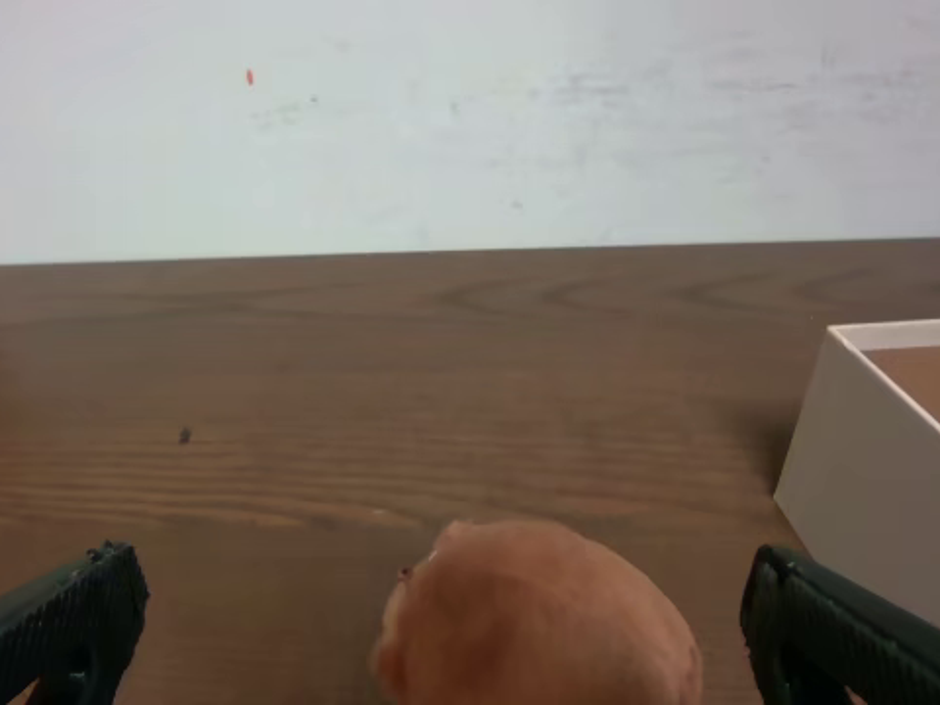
Alignment to the brown plush toy, two components please: lateral and vertical. Round it. -> 3 cm right; 8 cm down
Along the approach direction, how far must the gripper still advance to reach the box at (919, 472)? Round it. -> 12 cm
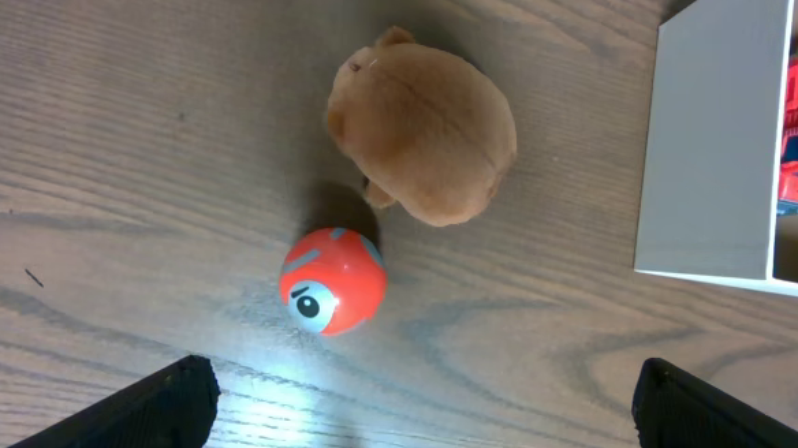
Along the approach direction, how far must the gripper still advance to reach the brown plush toy? Round it. -> 15 cm
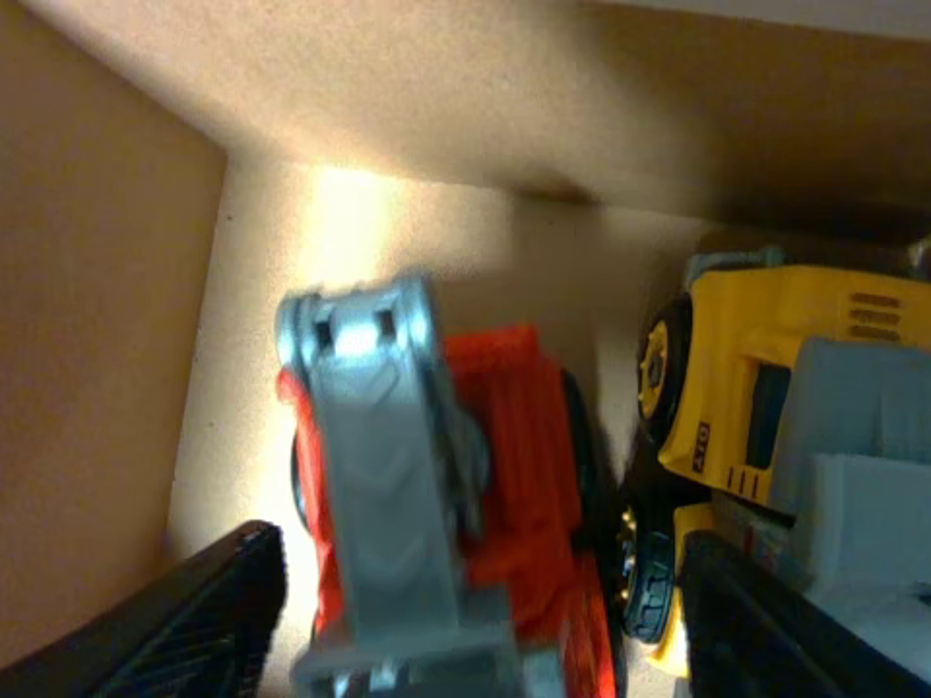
Along the approach direction, how far must the gripper still advance to reach the wheeled yellow truck? Round it. -> 3 cm
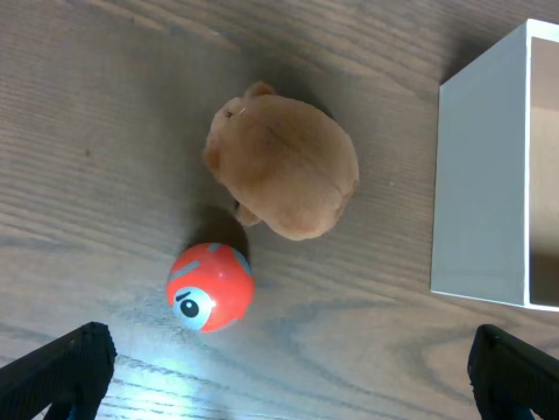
Along the approach direction, how far must the gripper still advance to reach the box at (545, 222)? Round it. -> 24 cm
